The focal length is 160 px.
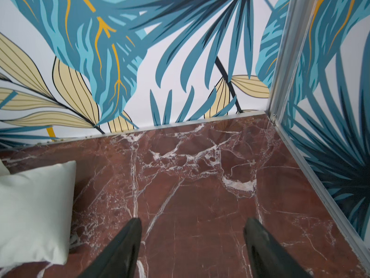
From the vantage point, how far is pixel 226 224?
0.261 m

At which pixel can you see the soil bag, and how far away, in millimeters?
(25, 214), 245 millimeters

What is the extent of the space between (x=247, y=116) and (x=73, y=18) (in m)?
0.462

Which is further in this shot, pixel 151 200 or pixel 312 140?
pixel 312 140

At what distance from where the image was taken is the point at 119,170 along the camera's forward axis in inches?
14.83

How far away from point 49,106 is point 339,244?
679mm

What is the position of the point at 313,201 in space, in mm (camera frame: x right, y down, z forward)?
(222, 100, 260)

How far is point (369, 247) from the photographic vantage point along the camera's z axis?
24.4 centimetres

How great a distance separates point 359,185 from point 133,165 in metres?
0.431

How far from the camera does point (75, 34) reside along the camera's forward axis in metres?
0.342

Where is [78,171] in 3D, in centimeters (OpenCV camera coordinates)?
(-25.8, 7.4, 39.4)

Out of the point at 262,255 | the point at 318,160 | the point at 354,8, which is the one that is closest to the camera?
the point at 262,255

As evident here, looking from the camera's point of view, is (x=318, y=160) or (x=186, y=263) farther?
(x=318, y=160)

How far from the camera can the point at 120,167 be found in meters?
0.380

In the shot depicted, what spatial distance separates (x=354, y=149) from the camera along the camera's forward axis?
24.6 centimetres

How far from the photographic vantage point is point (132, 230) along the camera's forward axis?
8.5cm

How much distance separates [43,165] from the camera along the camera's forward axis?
0.430 m

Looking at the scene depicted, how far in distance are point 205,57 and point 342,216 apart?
1.328 ft
